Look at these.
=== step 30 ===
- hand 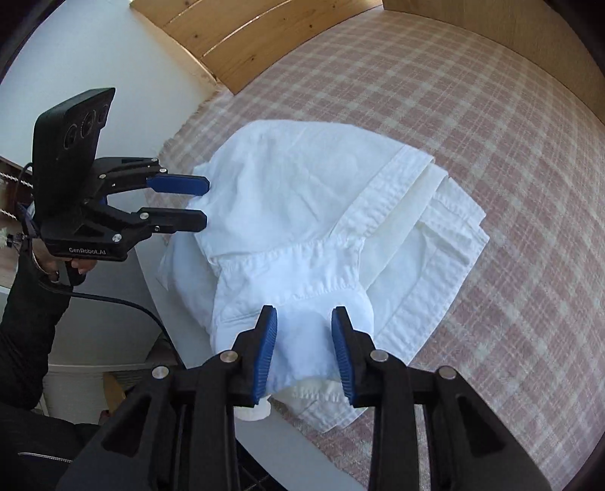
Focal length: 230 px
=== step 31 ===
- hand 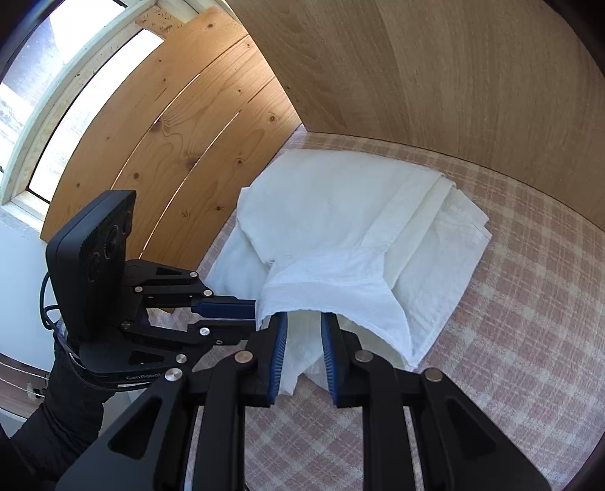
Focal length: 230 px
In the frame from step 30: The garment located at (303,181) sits 6.5 inches from the camera.
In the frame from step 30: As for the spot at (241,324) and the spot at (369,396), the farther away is the spot at (241,324).
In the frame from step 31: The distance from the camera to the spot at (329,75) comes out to 8.2 inches.
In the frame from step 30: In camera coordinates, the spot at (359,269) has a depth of 5.9 inches.
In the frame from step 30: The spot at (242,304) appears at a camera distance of 5.4 inches.
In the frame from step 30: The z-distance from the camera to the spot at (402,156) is 5.9 inches.
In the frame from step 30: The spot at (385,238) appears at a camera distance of 6.0 inches.
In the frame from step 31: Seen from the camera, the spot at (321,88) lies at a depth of 9.2 inches.
